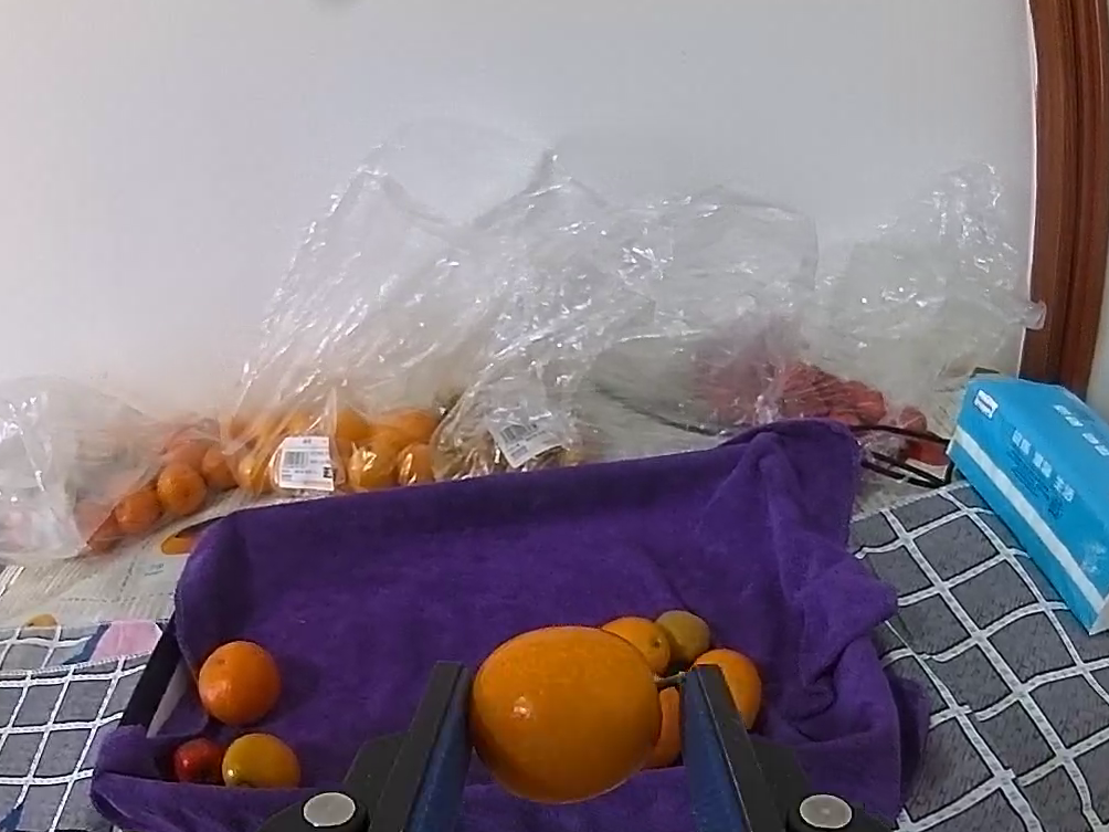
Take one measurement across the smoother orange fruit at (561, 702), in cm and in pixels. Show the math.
Physical span ≈ 3.0 cm
Endpoints: (547, 628), (581, 799)
Span in the image = √((581 − 547)² + (799 − 628)²) = 174 px
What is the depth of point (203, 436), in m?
0.485
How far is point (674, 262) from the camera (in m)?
0.293
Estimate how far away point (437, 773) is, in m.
0.087
